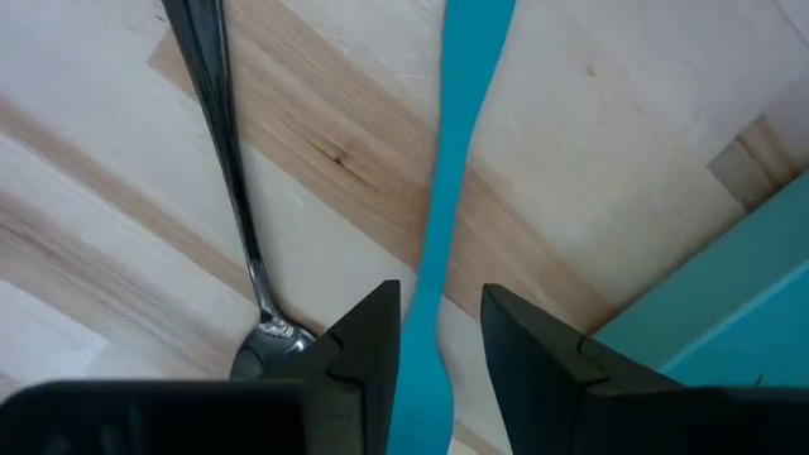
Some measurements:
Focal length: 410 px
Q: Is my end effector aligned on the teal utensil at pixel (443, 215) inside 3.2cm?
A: yes
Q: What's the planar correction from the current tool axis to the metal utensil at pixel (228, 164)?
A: Go 6.4cm left and 3.0cm up.
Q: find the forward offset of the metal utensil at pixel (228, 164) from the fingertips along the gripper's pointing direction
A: 2.8cm more.
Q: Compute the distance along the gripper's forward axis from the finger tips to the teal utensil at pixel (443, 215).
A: About 3.2cm, forward only.
